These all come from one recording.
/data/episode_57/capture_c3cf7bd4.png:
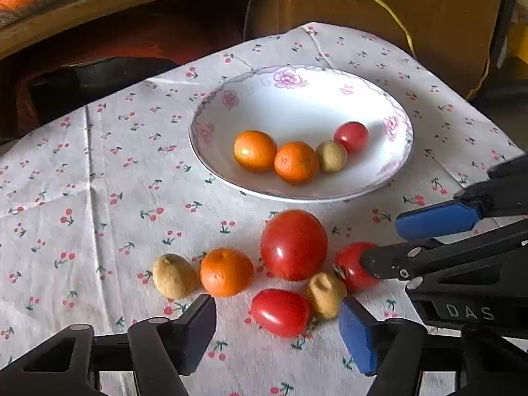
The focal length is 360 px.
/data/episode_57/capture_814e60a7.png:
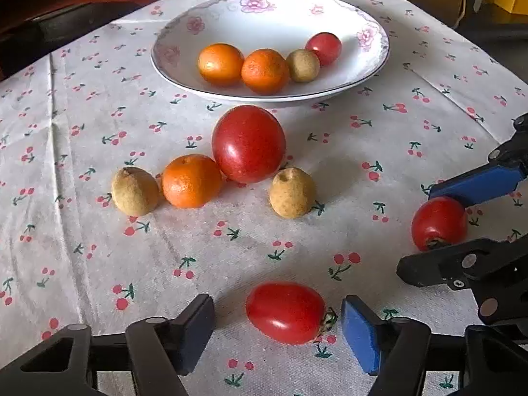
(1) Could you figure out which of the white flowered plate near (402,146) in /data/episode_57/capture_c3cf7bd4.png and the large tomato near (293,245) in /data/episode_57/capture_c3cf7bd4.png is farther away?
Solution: the white flowered plate
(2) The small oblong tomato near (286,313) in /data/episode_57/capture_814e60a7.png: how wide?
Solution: 3.3 cm
